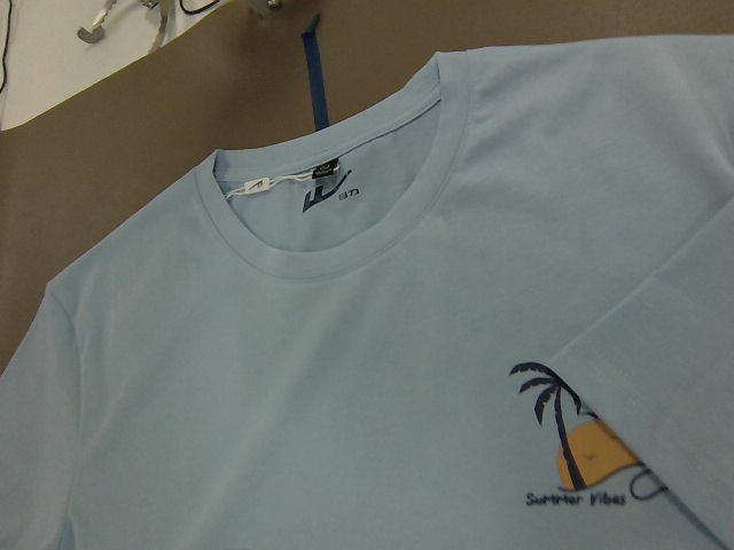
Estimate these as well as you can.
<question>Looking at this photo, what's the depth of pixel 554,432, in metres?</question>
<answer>0.238 m.</answer>
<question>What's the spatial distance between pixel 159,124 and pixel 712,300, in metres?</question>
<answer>0.376 m.</answer>
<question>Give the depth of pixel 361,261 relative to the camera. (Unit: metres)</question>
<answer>0.301 m.</answer>
